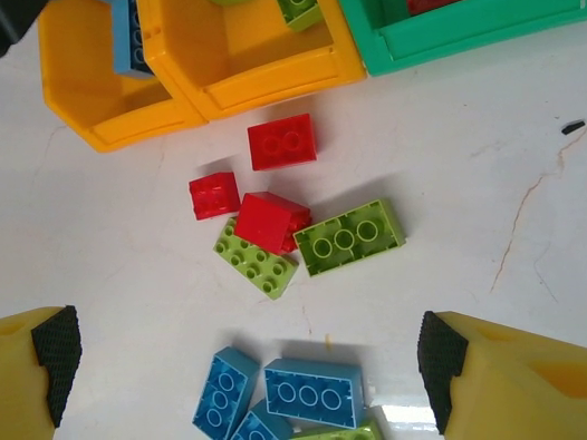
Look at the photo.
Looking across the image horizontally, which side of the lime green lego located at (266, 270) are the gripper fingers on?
left
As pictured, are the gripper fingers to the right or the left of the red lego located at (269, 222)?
left
